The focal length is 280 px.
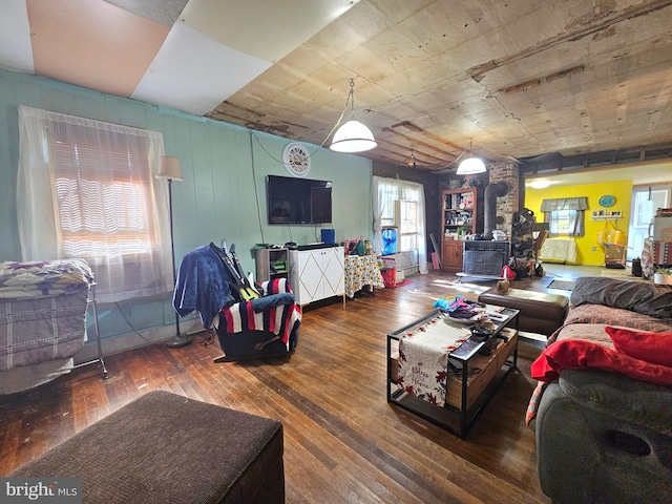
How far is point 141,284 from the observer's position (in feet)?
9.32

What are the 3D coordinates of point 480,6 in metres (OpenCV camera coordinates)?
(0.88, -1.50, 1.68)

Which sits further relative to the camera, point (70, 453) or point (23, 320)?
point (23, 320)

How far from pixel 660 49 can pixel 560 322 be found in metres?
2.30

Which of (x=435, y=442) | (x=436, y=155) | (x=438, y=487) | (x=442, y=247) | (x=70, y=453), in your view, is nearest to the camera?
(x=70, y=453)

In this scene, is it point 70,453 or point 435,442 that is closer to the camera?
point 70,453

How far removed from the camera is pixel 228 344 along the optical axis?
2.52 metres

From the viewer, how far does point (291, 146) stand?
163 inches

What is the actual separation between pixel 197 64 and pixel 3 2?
3.32ft

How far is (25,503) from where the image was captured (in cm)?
75

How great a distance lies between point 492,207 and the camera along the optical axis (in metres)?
6.29

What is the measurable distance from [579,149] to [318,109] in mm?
5125

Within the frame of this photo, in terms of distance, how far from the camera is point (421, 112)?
3.30 meters

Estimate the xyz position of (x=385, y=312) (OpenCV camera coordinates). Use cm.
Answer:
(70, 85, 388)

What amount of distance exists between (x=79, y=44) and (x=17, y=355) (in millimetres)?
2202

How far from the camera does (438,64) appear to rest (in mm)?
2299

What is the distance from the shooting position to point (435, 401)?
168cm

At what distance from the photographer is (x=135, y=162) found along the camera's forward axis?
9.05 ft

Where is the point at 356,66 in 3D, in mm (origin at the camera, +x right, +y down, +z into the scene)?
(170, -1537, 2291)

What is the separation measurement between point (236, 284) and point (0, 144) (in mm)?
2127

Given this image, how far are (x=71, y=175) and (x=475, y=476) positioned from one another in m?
3.67

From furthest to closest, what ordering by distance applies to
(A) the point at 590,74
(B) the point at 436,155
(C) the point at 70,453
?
1. (B) the point at 436,155
2. (A) the point at 590,74
3. (C) the point at 70,453
